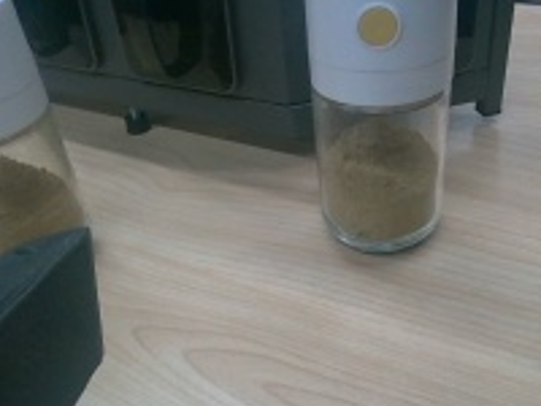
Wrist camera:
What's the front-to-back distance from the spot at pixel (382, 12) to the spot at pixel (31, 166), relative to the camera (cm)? 4.4
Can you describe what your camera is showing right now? Two clear jars with white tops, each partly filled with brownish powder, stand on a light wood-grain surface near a dark rack-like object, with a dark angular piece at the lower left.
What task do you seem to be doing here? Possibly handling spice jars
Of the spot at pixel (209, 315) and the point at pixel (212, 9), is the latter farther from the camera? Yep.
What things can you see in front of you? Two powder jars, a dark rack-like object, a wood-grain surface, a dark angular piece
